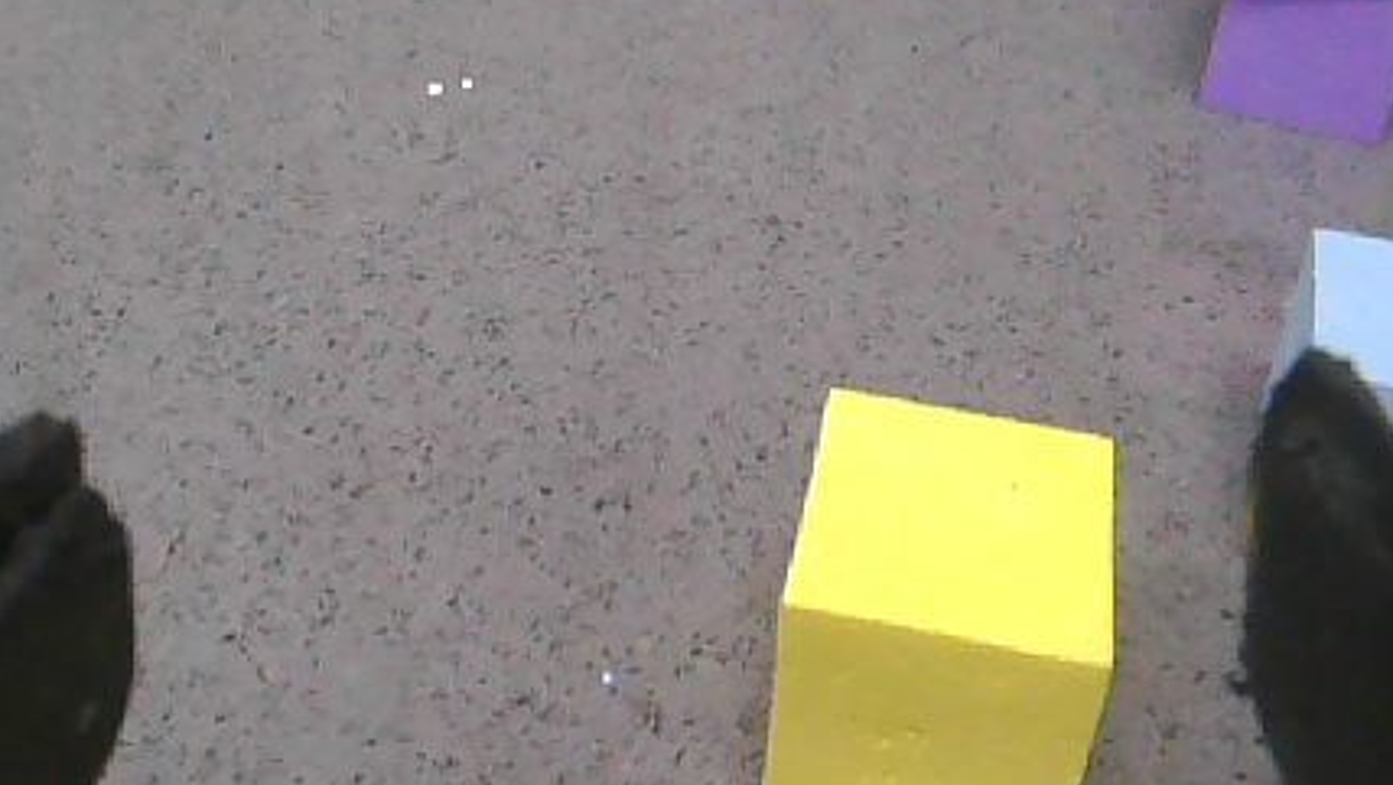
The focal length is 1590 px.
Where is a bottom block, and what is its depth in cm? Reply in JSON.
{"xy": [1306, 50], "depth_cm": 53.5}
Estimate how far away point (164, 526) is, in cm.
38.2
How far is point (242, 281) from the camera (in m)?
0.460
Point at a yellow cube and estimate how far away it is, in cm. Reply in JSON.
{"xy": [945, 627], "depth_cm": 28.8}
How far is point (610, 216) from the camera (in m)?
0.493
